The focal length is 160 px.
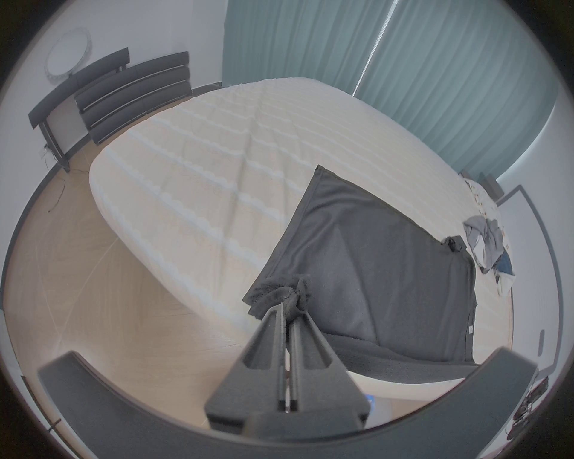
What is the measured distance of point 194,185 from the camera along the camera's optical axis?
9.12 inches

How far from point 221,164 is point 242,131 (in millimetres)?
134

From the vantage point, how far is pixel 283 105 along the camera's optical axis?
459 mm

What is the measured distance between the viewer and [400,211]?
32.0 cm

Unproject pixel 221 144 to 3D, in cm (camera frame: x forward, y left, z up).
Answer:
(29.4, 13.8, 18.4)

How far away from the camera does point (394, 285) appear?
221mm

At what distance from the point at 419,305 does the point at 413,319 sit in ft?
0.114

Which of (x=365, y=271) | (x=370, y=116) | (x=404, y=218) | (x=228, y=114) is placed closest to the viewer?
(x=365, y=271)

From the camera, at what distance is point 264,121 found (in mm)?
377

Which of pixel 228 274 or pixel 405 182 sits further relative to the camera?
pixel 405 182

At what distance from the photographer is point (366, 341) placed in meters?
0.167

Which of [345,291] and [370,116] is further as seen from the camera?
[370,116]

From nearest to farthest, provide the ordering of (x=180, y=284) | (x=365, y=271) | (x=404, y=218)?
1. (x=180, y=284)
2. (x=365, y=271)
3. (x=404, y=218)

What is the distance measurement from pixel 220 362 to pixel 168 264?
1.658 feet

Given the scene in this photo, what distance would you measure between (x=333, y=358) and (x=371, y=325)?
18.6 centimetres

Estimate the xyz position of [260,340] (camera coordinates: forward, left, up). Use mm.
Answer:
(62, 12, -51)

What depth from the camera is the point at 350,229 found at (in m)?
0.253

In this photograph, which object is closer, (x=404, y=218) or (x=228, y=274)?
(x=228, y=274)

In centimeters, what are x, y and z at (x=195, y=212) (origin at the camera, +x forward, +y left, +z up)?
(21.3, 13.6, 2.7)

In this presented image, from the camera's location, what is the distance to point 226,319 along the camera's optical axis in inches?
6.63

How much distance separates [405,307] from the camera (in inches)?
8.05

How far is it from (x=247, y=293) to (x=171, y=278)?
107mm

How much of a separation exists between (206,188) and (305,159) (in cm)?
21.5
